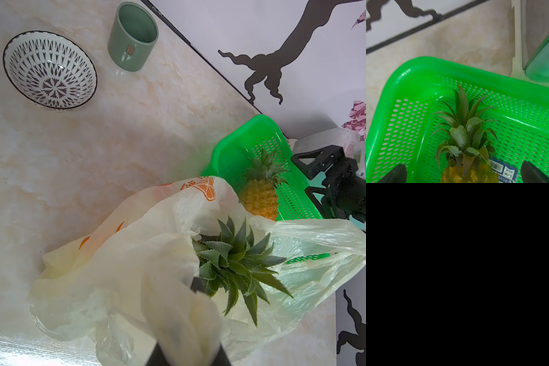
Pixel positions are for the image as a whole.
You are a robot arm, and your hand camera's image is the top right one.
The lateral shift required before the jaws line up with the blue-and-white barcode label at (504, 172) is 7.1 cm to the right.
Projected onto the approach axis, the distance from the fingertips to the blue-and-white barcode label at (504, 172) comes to 7.4 cm.
